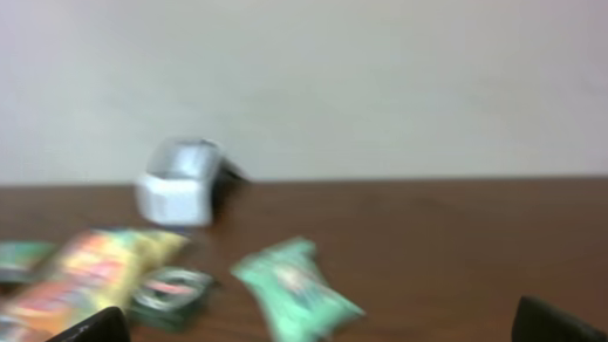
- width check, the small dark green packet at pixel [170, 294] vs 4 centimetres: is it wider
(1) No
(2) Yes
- (2) Yes
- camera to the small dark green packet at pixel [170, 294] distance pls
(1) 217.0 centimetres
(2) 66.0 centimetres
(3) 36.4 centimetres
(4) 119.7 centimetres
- (3) 36.4 centimetres
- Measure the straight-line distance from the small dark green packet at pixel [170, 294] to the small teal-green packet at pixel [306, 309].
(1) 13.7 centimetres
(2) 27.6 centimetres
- (1) 13.7 centimetres
